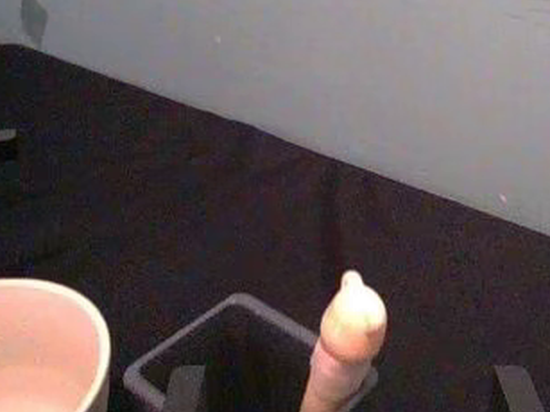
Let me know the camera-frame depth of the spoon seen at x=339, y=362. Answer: ~0.20 m
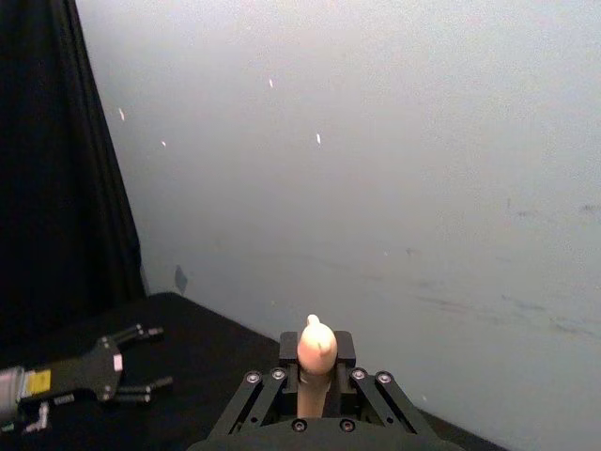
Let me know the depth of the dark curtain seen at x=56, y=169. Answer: ~0.91 m
